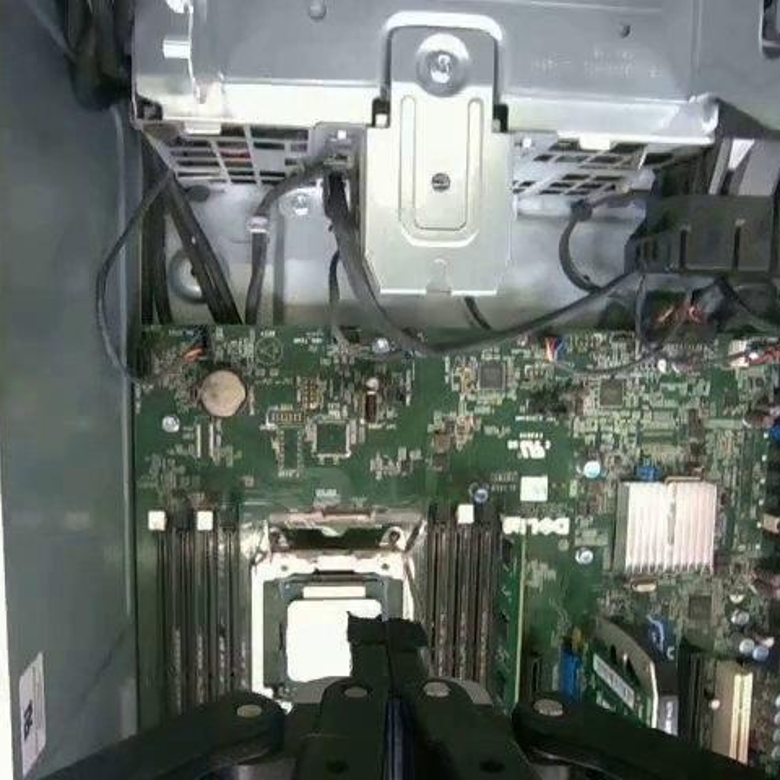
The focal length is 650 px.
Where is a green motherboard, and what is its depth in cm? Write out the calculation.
Position in the image: (499, 454)
Edges: (136, 539), (762, 550)
Span in pixels = √((762 − 136)² + (550 − 539)²) = 626 px
True span ≈ 30.7 cm
Distance = focal length × true span ÷ span in pixels = 650 × 30.7 ÷ 626 = 31.9 cm
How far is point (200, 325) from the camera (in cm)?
29.2
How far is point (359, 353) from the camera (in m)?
0.30
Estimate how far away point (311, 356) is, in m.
0.30
